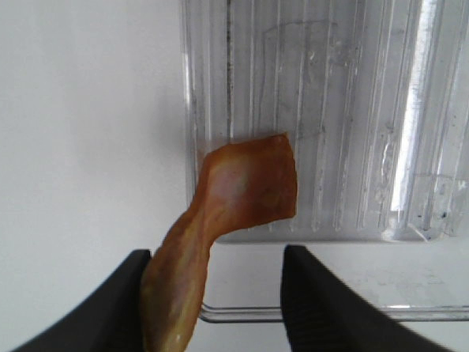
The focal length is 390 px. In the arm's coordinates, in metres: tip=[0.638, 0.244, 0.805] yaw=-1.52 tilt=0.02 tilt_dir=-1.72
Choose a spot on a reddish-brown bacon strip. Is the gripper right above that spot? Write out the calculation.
Reddish-brown bacon strip: at (232, 193)
Where the gripper would land: (210, 196)
Offset right in the picture ≈ 0.011 m
Offset up in the picture ≈ -0.003 m
Picture right, in the arm's axes = (cos(yaw), sin(yaw)) = (cos(-1.52), sin(-1.52)) = (0.051, -0.999)
Picture up, in the arm's axes = (-sin(yaw), cos(yaw)) = (0.999, 0.051)
Move = offset right × picture right + offset up × picture up = 0.011 × (0.051, -0.999) + (-0.003) × (0.999, 0.051) = (-0.002, -0.011) m
Goal = tip + move = (0.638, 0.244) + (-0.002, -0.011) = (0.636, 0.233) m
Distance to move = √((-0.002)² + (-0.011)²) = 0.011 m
Lined up (within 0.02 m)? 0.011 < 0.02, so yes
